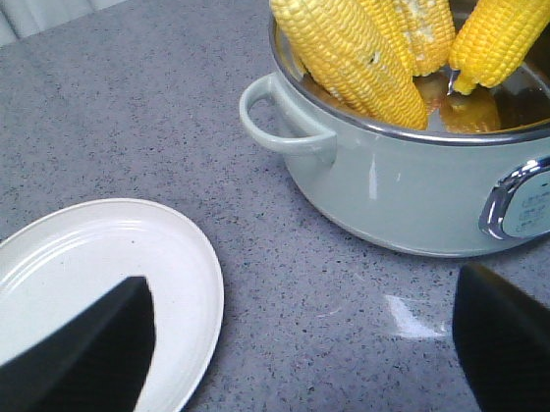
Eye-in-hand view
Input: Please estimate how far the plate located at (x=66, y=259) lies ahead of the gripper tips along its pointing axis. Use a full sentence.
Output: Looking down the gripper's axis, the fingertips are behind the plate located at (x=66, y=259) by 23.1 centimeters.
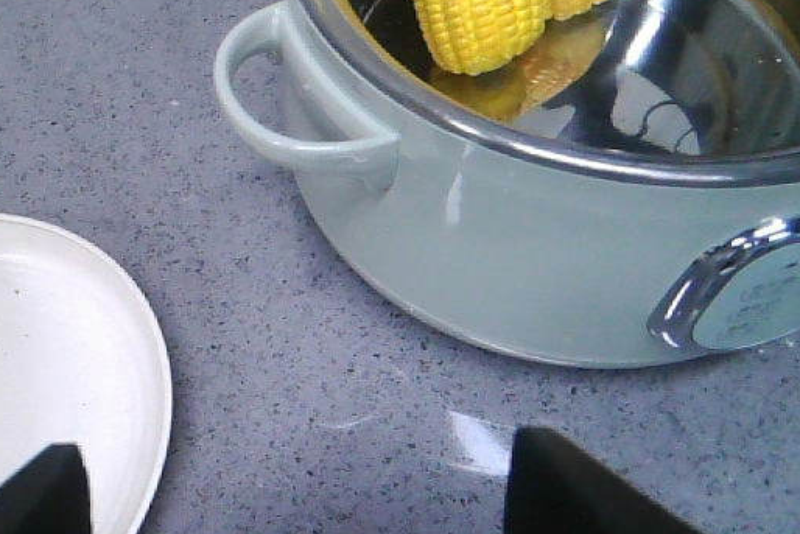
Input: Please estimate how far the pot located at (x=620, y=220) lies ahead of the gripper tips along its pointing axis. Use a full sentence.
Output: Looking down the gripper's axis, the fingertips are behind the pot located at (x=620, y=220) by 10.7 centimeters.
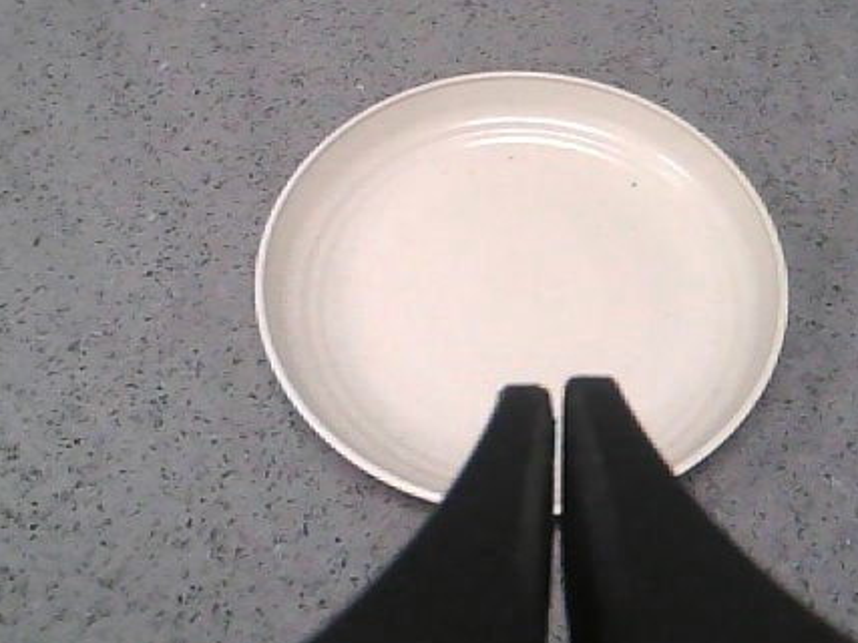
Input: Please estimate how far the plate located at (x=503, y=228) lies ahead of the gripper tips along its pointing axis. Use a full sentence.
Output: Looking down the gripper's axis, the fingertips are behind the plate located at (x=503, y=228) by 26.9 centimeters.
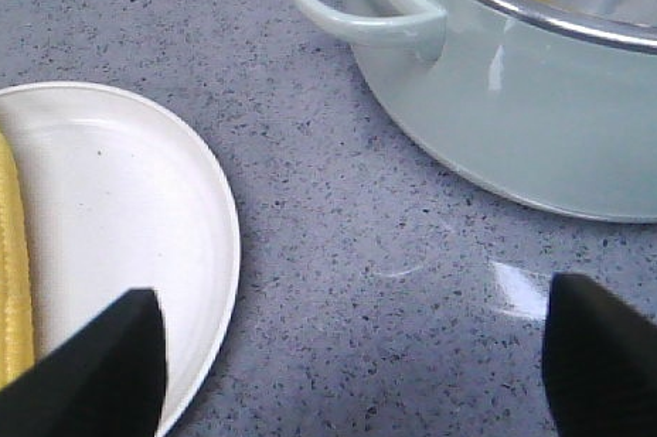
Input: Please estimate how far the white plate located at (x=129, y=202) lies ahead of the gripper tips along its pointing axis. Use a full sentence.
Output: Looking down the gripper's axis, the fingertips are behind the white plate located at (x=129, y=202) by 20.1 centimeters.
